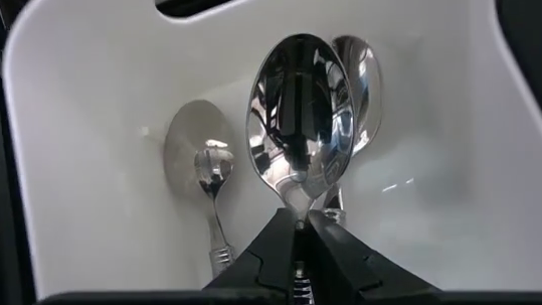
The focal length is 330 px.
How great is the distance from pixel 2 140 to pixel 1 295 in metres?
0.076

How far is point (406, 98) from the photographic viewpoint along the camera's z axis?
149 mm

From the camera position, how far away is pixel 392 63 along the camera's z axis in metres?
0.152

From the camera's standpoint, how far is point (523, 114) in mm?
139

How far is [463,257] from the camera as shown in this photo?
130 mm

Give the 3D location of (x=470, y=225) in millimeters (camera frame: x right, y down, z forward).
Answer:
(82, 30, 132)

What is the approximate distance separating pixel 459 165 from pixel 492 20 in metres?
0.068

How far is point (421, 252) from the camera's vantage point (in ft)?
0.438

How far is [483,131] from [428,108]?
24 millimetres

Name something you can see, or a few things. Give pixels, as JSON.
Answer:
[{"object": "silver-bowled spoon", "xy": [300, 113]}]

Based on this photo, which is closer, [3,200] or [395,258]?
[395,258]

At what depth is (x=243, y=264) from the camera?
6.8 cm

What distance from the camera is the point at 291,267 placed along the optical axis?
6.7 centimetres

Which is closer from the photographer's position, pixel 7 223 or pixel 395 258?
pixel 395 258

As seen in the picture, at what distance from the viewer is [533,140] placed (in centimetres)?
13.6

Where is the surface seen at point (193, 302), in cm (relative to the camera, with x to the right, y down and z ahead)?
(-0.8, 1.6, 3.4)

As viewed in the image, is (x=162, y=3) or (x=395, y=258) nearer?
(x=395, y=258)

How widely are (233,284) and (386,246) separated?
97 millimetres
